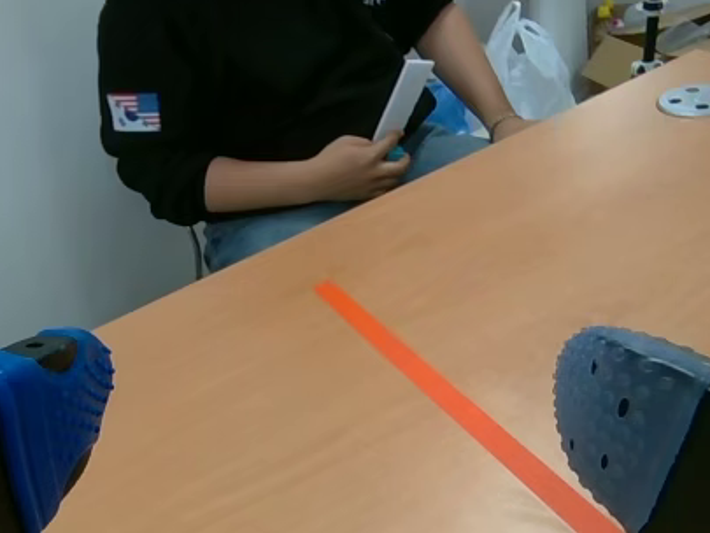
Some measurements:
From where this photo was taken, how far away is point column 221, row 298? Approximately 0.625 metres.
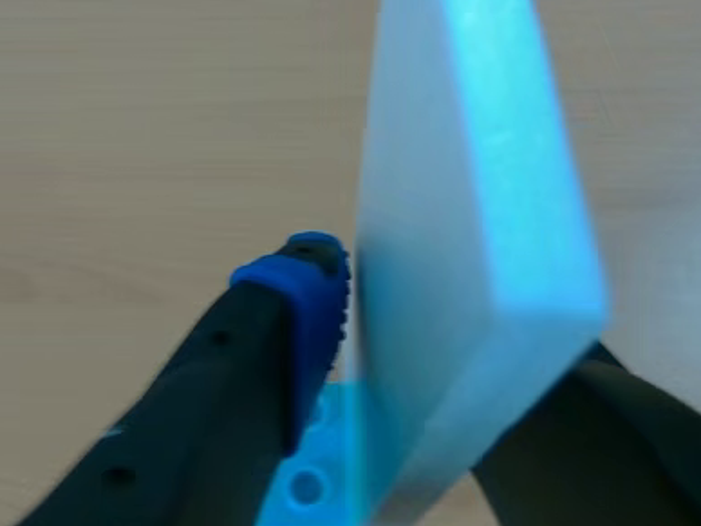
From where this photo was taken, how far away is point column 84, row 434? Approximately 0.194 metres.
